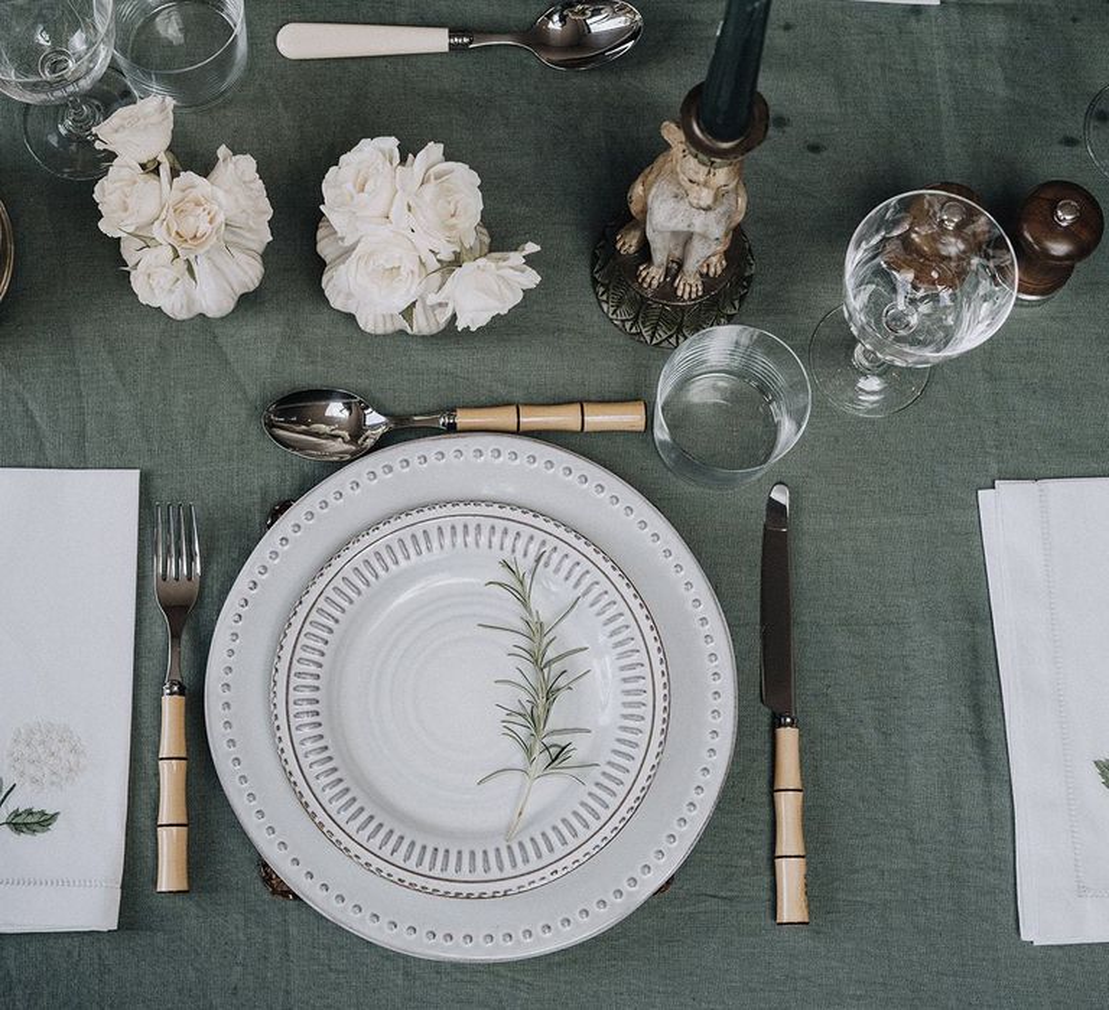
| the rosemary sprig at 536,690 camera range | 85 cm. |
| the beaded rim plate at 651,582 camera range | 85 cm. |
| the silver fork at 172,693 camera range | 84 cm. |
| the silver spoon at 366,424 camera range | 87 cm. |
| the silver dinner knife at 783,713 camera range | 86 cm. |
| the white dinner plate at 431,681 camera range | 85 cm. |
